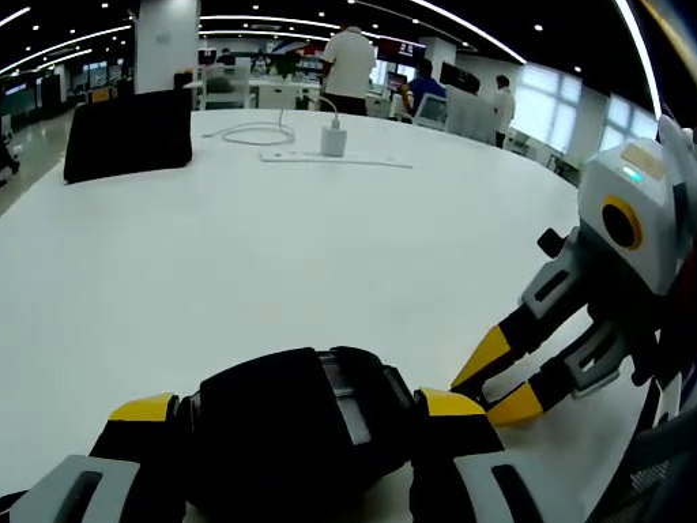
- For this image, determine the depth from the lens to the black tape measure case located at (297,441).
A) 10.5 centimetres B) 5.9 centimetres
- B) 5.9 centimetres
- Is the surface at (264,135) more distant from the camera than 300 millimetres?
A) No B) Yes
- B) Yes
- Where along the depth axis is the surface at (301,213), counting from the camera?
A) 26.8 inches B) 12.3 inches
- B) 12.3 inches
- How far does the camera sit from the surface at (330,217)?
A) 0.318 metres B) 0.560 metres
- A) 0.318 metres
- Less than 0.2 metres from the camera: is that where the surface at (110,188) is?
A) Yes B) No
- B) No
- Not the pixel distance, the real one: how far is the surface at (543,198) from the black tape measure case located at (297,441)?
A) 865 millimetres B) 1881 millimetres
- A) 865 millimetres
